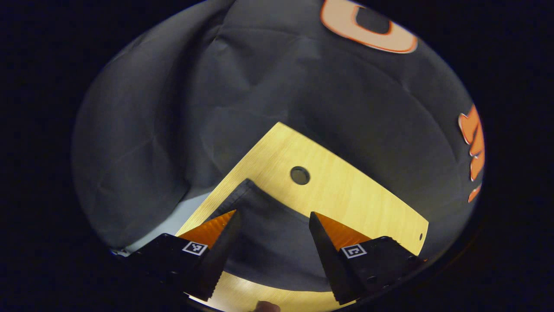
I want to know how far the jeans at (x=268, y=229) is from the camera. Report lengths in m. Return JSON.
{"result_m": 0.250}
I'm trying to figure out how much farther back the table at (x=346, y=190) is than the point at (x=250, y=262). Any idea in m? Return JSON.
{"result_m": 0.161}
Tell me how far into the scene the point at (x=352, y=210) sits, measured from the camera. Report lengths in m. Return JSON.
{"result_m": 0.324}
